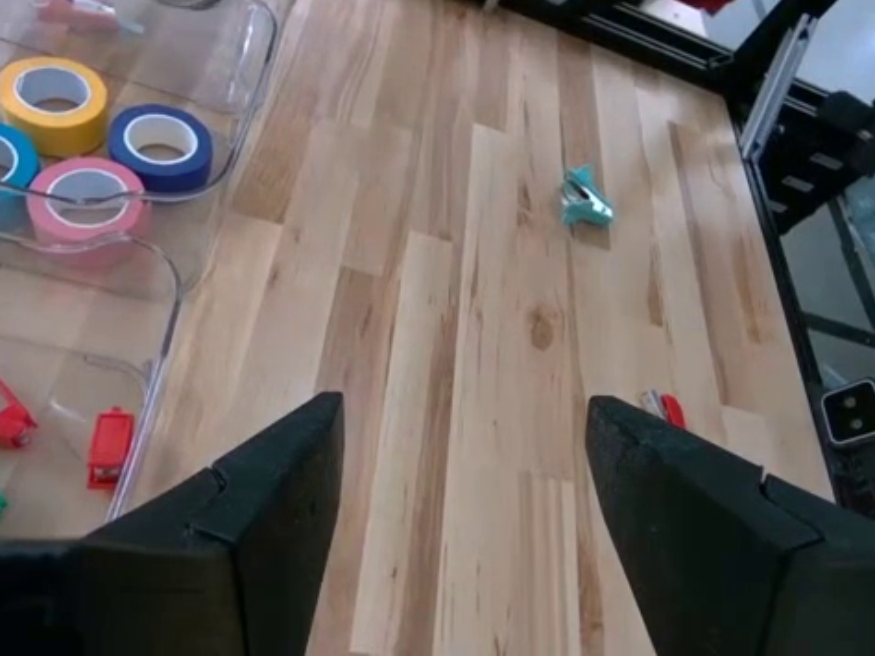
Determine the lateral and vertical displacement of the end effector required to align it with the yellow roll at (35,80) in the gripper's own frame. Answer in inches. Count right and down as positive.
(-9.9, -3.0)
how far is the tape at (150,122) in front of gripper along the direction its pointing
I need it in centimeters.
31.1
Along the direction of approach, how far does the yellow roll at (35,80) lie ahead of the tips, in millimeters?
308
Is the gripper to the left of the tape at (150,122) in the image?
No
